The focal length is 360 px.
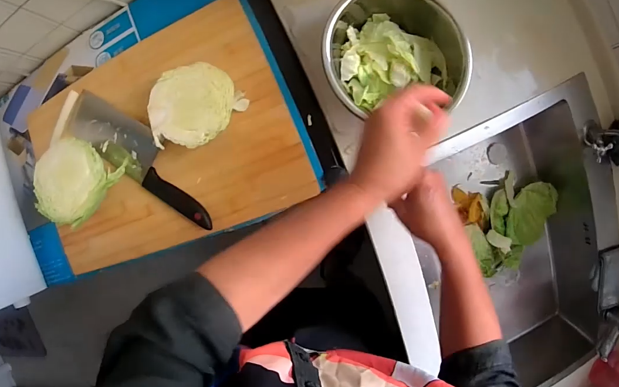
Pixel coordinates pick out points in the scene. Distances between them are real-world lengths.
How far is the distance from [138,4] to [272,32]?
230 mm

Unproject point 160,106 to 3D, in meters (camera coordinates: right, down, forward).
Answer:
(-0.190, -0.111, 0.426)

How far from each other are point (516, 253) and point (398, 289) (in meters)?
0.357

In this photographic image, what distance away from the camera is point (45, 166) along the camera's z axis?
43.7cm

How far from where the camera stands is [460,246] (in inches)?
14.73

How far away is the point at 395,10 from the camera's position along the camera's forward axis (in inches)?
19.28

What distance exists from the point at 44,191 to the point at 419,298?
60.1cm

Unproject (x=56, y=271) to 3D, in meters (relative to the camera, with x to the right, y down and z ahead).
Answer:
(-0.453, 0.159, 0.536)

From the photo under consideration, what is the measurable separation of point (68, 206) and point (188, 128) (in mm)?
218

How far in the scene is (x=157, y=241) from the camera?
0.505 meters

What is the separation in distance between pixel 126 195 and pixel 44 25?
12.54 inches

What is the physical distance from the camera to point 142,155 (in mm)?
487

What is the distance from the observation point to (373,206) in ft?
1.001

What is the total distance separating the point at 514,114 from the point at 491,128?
0.158ft

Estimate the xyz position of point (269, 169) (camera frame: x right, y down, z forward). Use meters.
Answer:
(-0.054, -0.032, 0.479)

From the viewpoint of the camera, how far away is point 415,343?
1.802 ft

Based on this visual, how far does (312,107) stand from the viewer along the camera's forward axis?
50.8cm

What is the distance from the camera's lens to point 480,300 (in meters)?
0.366
